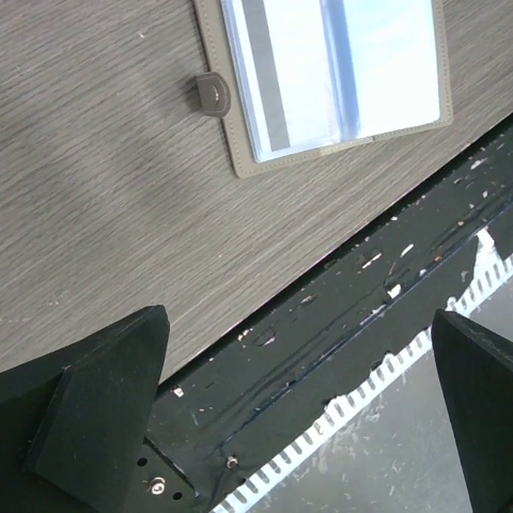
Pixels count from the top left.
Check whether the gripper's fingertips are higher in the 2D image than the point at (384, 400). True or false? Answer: True.
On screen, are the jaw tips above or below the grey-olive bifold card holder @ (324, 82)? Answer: In the photo, the jaw tips are below the grey-olive bifold card holder @ (324, 82).
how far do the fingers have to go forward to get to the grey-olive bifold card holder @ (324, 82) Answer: Close to 17.8 centimetres.
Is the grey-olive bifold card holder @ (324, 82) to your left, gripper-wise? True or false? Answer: False
